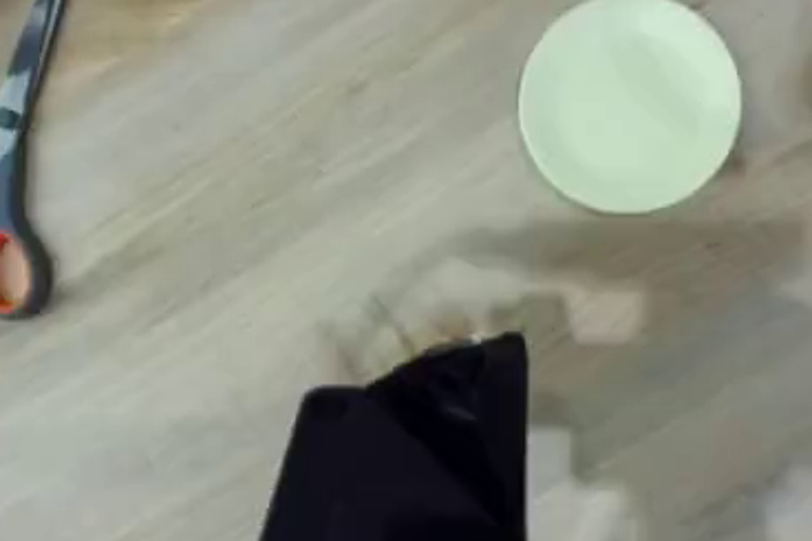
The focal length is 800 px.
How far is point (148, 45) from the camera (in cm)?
44.4
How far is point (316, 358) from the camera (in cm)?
43.2
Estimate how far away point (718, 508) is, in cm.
41.6
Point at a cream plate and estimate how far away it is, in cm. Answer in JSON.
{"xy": [632, 104], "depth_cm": 42.0}
